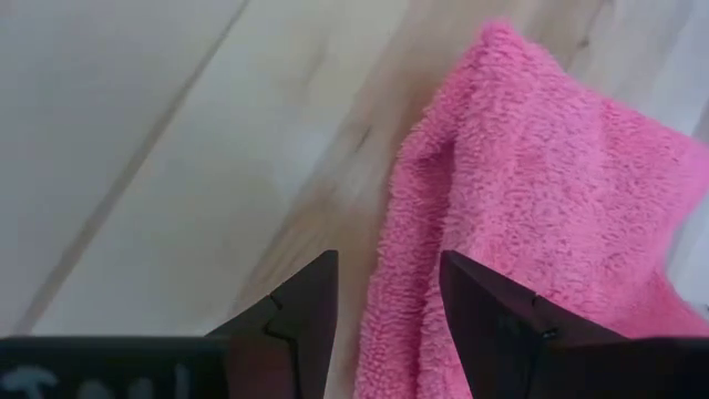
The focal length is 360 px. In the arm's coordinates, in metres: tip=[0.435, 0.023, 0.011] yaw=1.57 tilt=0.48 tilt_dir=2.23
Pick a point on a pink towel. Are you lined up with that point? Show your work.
Pink towel: at (547, 183)
Spot straight below the gripper: (361, 249)
Error right in the picture ≈ 0.062 m
Error up in the picture ≈ 0.024 m
Picture right, in the arm's axes = (cos(yaw), sin(yaw)) = (cos(1.57), sin(1.57)) = (0.001, 1.000)
Picture up, in the arm's axes = (-sin(yaw), cos(yaw)) = (-1.000, 0.001)
Move = error right × picture right + error up × picture up = 0.062 × (0.001, 1.000) + 0.024 × (-1.000, 0.001) = (-0.024, 0.062) m
New position = tip + move = (0.435, 0.023) + (-0.024, 0.062) = (0.411, 0.085) m
Distance to move = √((-0.024)² + 0.062²) = 0.066 m
Lined up (within 0.02 m)? 0.066 ≥ 0.02, so no
